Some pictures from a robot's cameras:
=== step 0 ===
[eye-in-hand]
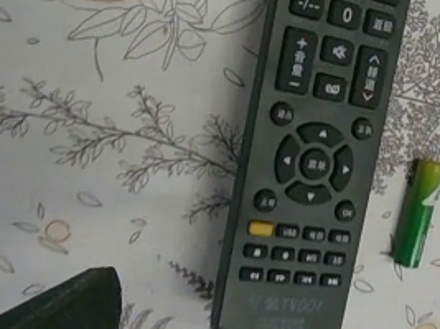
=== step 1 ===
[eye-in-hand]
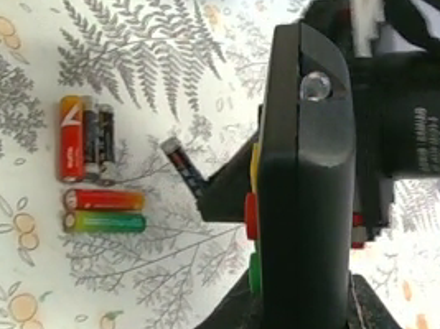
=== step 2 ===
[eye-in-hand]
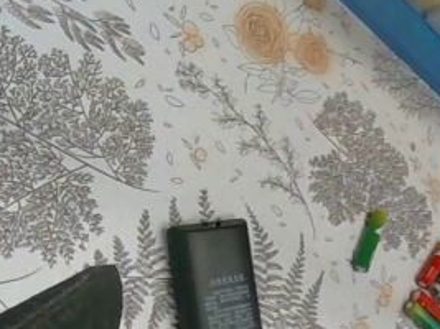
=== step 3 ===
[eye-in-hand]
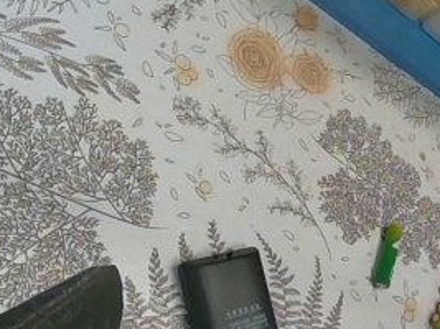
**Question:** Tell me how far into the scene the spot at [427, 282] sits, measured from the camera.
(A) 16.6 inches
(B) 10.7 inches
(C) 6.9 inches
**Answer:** A

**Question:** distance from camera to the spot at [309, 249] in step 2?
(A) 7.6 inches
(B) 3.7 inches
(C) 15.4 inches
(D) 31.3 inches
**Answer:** C

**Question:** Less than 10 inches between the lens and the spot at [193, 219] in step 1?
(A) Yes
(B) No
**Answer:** B

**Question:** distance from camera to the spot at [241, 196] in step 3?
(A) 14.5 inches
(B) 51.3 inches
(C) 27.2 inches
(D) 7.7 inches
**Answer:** A

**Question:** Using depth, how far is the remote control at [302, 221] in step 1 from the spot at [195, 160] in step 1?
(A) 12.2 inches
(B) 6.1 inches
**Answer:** A

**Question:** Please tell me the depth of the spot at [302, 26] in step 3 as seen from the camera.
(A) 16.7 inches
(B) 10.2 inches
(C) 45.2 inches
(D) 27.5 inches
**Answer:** A

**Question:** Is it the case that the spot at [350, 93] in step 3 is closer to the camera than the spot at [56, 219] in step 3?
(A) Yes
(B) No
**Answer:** B

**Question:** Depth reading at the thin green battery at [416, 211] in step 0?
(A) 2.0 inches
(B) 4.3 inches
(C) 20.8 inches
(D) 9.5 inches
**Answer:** D

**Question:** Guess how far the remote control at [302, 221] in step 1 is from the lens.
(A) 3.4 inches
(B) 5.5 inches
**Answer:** A

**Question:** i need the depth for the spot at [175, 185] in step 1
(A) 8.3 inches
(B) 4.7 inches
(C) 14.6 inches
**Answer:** C

